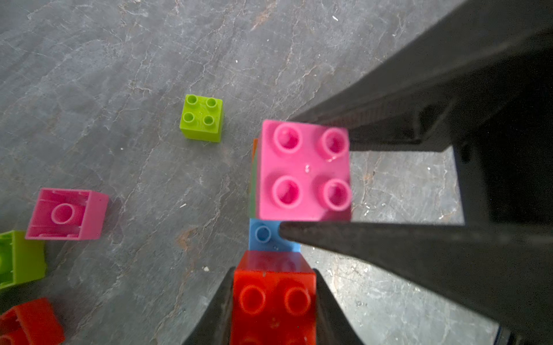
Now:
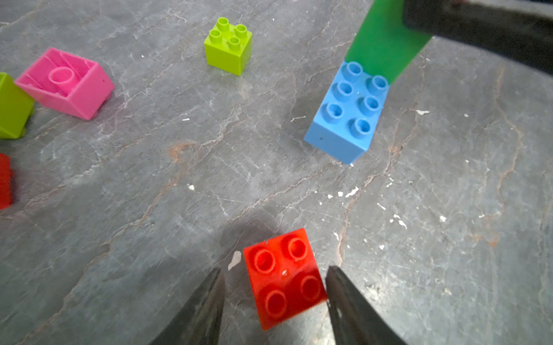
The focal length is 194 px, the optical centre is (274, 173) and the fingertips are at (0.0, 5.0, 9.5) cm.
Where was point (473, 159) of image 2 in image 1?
[433, 165]
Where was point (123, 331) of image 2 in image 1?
out of view
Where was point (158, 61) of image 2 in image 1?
[138, 150]
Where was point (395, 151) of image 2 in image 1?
[368, 178]
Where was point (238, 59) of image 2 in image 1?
[216, 134]
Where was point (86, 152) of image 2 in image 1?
[107, 266]
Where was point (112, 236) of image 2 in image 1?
[155, 331]
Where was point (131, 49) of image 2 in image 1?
[108, 144]
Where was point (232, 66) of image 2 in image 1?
[211, 138]
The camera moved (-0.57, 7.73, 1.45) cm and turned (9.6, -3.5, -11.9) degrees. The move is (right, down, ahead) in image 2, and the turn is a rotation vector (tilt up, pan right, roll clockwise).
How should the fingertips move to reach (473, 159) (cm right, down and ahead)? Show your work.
Match in image 1: (433, 165)
Lens distortion: small
Corrected for the turn = (433, 165) rotated by (-9.6, 3.5, 11.9) degrees = (452, 235)
Disparity in y = 235 - 159 = 76 px
Pixels from centre = 235 - 173 = 62 px
Depth = (focal length * move down - pixels from centre * move ahead) / disparity = (194 * 7.73 - 62 * 1.45) / 76 = (1499.62 - 89.9) / 76 = 1409.72 / 76 = 18.5 cm
Right of the camera = (x - centre x) * depth / focal length = (473 - 274) * 18.5 / 194 = 19.0 cm
Down from the camera = (y - centre y) * depth / focal length = (159 - 173) * 18.5 / 194 = -1.3 cm
Offset = (right, down, depth) - fingertips = (19.0, -1.3, 18.5) - (0.0, 5.0, 9.5) = (19.0, -6.3, 9.0) cm
Would the fingertips close on that exact spot? no
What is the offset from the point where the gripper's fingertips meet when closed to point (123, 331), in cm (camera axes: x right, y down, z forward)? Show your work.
Match in image 1: out of view, so can't triangulate
Depth by eye ~ 10.1 cm
Right of the camera ~ -7.9 cm
Down from the camera ~ 7.8 cm
Offset = (right, down, depth) - fingertips = (-7.9, 7.8, 10.1) - (0.0, 5.0, 9.5) = (-7.9, 2.8, 0.6) cm
Would the fingertips close on that exact spot? no
